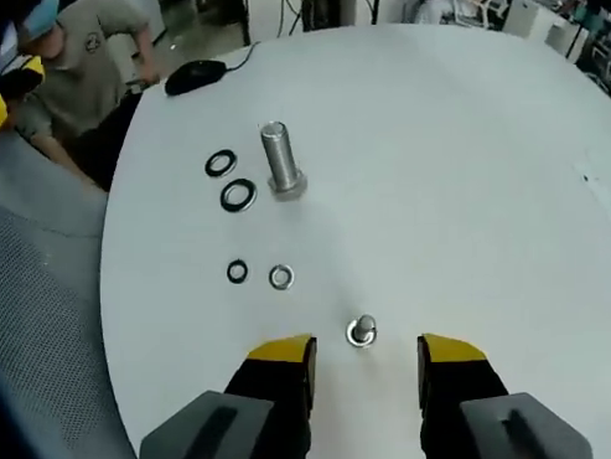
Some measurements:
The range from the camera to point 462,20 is 1.223 meters.
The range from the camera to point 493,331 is 0.147 meters.
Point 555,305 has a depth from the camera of 0.139 meters.
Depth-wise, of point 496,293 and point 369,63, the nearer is point 496,293.
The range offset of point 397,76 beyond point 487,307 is 0.146 meters.
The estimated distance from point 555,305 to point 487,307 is 0.077 meters.
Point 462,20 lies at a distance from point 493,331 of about 2.213 meters.
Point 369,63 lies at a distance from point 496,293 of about 0.349 meters.
